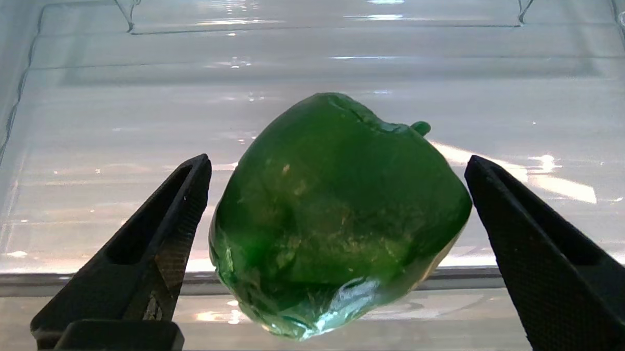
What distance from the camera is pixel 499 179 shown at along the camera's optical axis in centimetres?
10.4

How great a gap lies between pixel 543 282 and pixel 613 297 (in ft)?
0.047

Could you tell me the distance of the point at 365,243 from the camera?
91mm

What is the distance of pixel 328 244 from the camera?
8.9 cm

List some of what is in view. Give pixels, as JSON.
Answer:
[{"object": "pepper", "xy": [338, 215]}, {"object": "drawer", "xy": [311, 44]}]

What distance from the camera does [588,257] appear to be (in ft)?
0.255

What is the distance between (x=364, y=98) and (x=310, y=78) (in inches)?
1.46

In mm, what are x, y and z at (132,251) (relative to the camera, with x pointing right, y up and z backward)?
(-43, -18, -80)

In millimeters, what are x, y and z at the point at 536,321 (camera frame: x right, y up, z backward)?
(56, -37, -83)

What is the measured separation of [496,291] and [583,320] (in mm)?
130

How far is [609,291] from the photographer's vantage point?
69mm

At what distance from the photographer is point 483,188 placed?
0.349 feet

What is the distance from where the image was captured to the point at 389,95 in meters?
0.211

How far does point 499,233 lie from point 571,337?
3.2 cm

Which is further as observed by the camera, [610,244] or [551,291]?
[610,244]

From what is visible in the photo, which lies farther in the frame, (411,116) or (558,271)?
(411,116)

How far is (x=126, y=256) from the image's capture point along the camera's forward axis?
78 millimetres

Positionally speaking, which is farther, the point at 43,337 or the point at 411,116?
the point at 411,116
